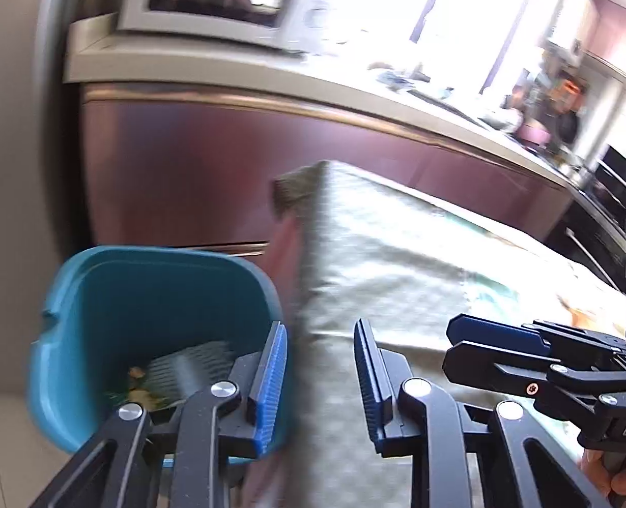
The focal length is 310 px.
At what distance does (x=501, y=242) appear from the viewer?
0.403 metres

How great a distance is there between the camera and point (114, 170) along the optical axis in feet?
1.325

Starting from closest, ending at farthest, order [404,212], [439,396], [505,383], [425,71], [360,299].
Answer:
[439,396] < [505,383] < [360,299] < [404,212] < [425,71]

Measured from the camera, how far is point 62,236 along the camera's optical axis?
389 millimetres

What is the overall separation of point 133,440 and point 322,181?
0.328 meters

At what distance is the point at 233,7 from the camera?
448mm

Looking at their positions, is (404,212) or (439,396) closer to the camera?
(439,396)

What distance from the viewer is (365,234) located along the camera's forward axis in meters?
0.286

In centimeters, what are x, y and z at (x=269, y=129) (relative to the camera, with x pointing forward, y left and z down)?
(47.9, 7.1, -20.1)

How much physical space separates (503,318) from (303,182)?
282mm

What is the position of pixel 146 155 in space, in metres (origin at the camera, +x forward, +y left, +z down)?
(0.414, 0.254, -0.149)

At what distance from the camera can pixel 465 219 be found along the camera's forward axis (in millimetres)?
407

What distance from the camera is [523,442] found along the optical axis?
0.051m

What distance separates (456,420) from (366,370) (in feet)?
0.113

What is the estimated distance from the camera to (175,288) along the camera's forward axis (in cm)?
27.4

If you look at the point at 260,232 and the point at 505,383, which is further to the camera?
the point at 260,232

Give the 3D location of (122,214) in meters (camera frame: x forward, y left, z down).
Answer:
(0.463, 0.326, -0.067)

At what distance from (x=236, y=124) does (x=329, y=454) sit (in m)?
0.452

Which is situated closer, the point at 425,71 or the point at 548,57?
the point at 425,71

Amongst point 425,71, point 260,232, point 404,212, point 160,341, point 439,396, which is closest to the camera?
point 439,396

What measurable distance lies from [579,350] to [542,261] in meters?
0.394

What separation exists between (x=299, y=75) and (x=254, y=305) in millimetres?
358

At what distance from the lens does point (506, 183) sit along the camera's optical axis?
3.190 ft
